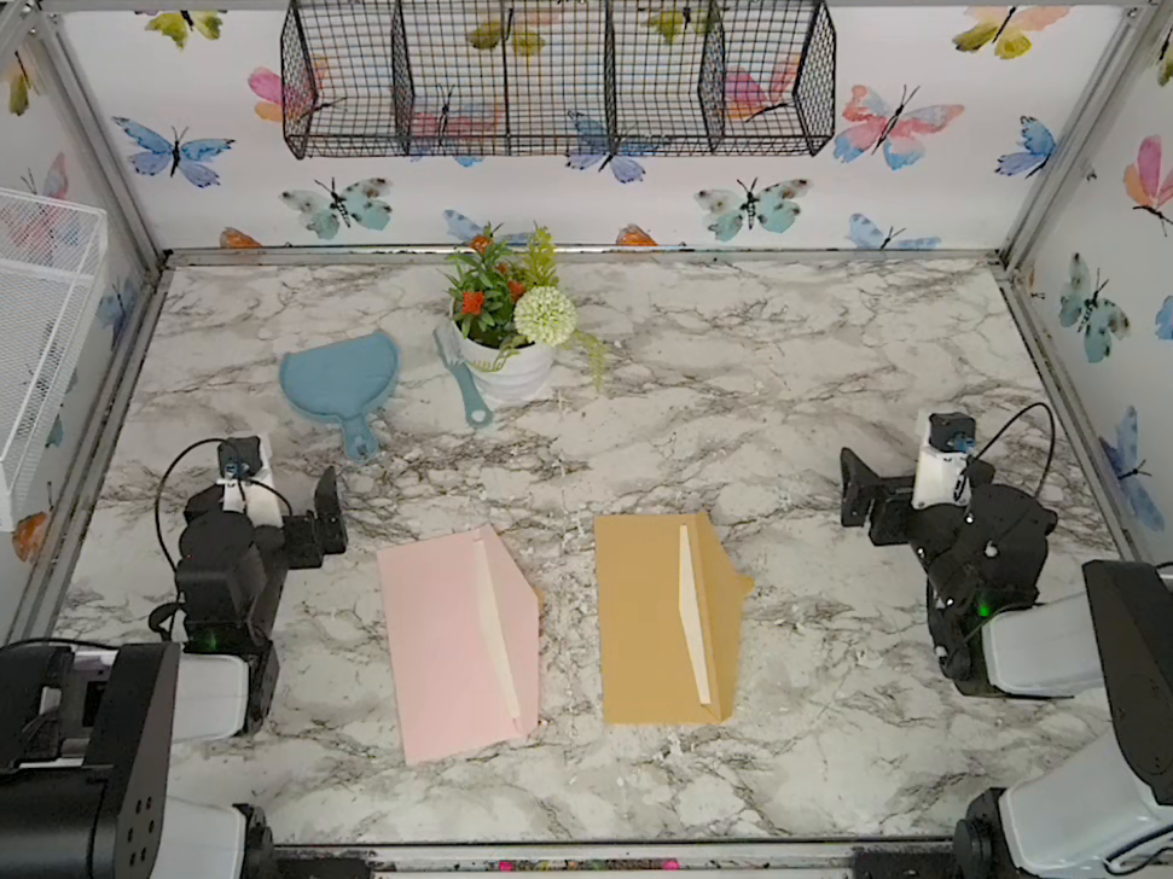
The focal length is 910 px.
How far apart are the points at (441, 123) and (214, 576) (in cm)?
63.8
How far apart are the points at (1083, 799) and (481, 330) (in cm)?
64.8
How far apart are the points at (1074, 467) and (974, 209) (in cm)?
36.8
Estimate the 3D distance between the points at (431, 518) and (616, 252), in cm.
49.0
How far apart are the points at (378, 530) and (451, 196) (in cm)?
46.1
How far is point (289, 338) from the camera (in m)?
1.151
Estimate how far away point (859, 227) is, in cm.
124.5
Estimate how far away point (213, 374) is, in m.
1.118
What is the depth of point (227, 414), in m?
1.079
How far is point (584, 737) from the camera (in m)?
0.848
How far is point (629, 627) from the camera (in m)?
0.917
